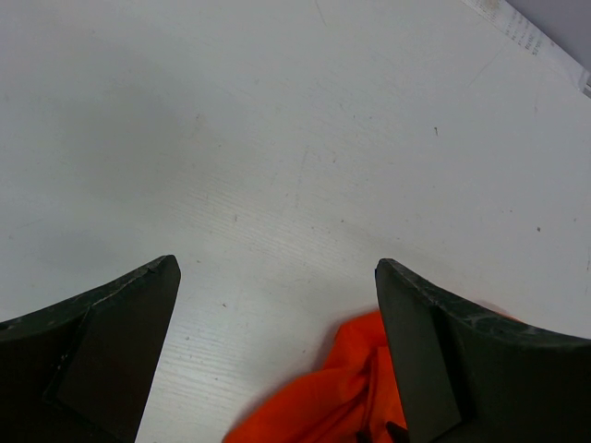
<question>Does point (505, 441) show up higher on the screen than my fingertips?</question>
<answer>No.</answer>
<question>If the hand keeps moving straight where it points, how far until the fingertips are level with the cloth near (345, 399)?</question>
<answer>Around 0.7 cm to go.</answer>
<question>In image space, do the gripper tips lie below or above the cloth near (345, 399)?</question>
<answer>The gripper tips appear above the cloth near (345, 399) in the photo.</answer>
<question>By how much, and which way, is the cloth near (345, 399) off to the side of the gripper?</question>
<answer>From here, 5.9 cm to the right.</answer>
